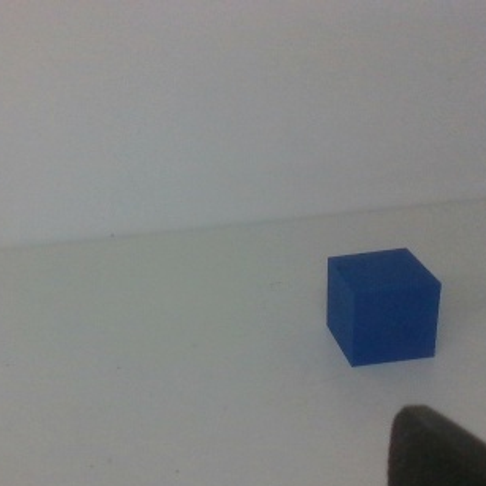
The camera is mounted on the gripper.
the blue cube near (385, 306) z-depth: 421 mm.
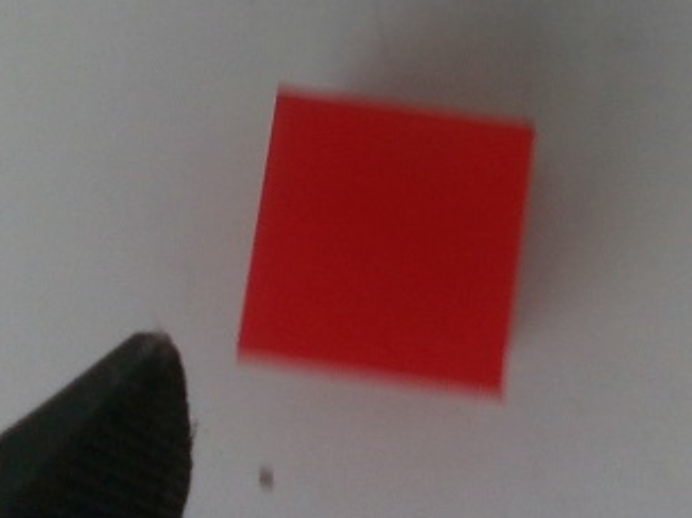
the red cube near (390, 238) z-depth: 189 mm.
